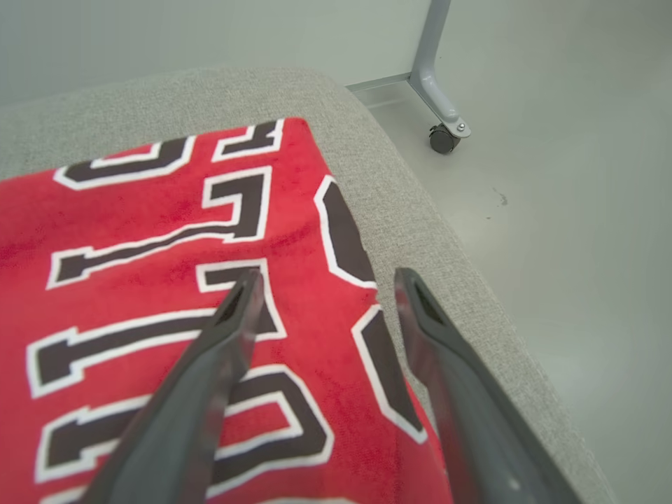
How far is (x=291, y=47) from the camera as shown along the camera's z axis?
0.61 metres

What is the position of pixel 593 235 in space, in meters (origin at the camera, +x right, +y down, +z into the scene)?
(0.492, -0.032, 0.680)

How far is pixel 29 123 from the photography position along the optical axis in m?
0.21

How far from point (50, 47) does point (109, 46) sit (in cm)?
7.7

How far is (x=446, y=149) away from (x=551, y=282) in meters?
0.36

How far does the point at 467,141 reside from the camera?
2.684ft

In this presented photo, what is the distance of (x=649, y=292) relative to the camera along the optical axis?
61.8 cm

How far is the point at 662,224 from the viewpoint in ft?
2.27

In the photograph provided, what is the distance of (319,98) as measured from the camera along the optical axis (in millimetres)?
274

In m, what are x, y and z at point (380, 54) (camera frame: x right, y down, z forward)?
(0.091, -0.404, 0.705)

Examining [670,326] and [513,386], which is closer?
[513,386]

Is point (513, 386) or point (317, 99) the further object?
point (317, 99)

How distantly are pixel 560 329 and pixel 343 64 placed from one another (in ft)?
2.02

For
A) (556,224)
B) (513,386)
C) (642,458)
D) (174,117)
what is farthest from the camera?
(556,224)

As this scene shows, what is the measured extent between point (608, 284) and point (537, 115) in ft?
1.42

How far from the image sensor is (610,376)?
1.726 feet

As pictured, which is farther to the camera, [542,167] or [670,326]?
[542,167]

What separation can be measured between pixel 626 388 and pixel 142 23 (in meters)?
0.89

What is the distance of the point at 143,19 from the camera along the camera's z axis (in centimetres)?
46.9

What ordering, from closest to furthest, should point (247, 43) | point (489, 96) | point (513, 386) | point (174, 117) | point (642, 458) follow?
point (513, 386) < point (174, 117) < point (642, 458) < point (247, 43) < point (489, 96)

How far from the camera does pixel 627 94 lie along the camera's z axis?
89.7 cm

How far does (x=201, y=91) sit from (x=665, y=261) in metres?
0.83

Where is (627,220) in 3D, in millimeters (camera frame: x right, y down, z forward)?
(574, -62, 697)
